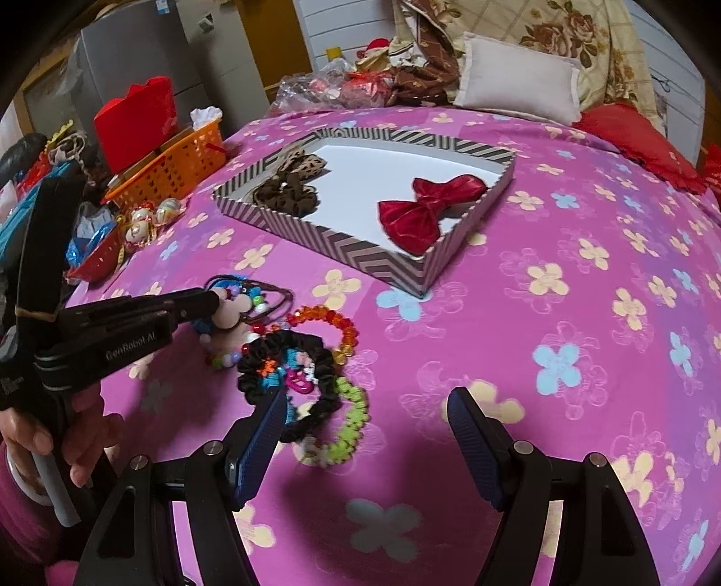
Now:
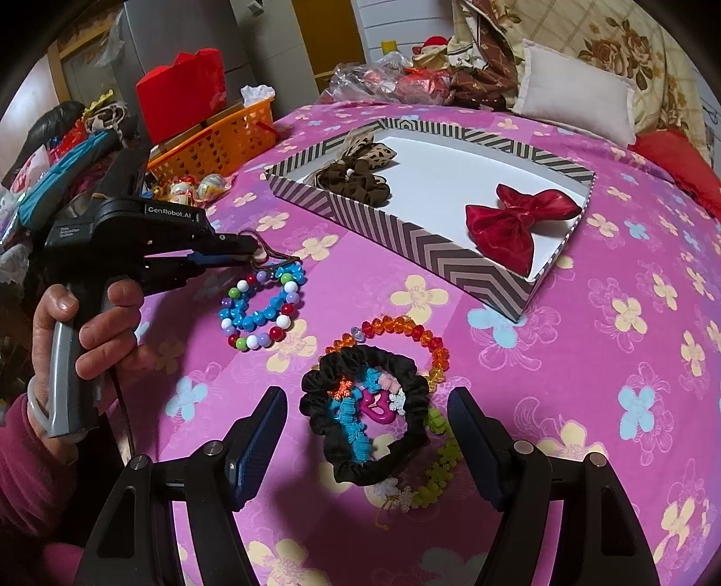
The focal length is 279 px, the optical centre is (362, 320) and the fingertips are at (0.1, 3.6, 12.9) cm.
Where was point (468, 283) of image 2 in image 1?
[375, 269]
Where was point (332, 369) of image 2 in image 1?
[258, 351]
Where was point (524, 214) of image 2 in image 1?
[434, 202]
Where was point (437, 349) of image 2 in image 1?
[347, 328]
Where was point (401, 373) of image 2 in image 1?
[309, 348]
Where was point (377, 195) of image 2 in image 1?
[304, 204]
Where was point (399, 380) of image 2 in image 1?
[309, 355]
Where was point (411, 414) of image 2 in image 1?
[321, 381]
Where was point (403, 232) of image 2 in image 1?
[319, 234]
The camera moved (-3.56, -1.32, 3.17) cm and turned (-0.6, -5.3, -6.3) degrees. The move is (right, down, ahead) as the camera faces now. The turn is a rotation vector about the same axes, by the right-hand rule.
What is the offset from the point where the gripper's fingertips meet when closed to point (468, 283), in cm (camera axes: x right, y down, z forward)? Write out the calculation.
Same point in image 1: (375, 269)
Lens distortion: too large to triangulate
Estimated depth ~ 16.7 cm
Right of the camera ~ 6.7 cm
Down from the camera ~ -2.4 cm
From the fingertips = (right, down, depth) - fingertips = (6.7, -2.4, 16.7) - (0.1, 3.6, 12.9) = (6.6, -6.0, 3.8) cm
Between the fingers? no
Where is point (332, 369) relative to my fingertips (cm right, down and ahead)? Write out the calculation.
Same point in image 1: (258, 351)
Lens distortion: too large to triangulate
Estimated depth ~ 13.6 cm
Right of the camera = (x - centre x) * depth / focal length = (332 - 362) * 13.6 / 279 = -1.5 cm
Down from the camera = (y - centre y) * depth / focal length = (369 - 320) * 13.6 / 279 = 2.4 cm
From the fingertips = (right, down, depth) - fingertips = (-1.5, 2.4, 13.6) - (0.1, 3.6, 12.9) = (-1.6, -1.2, 0.7) cm
Between the fingers? maybe
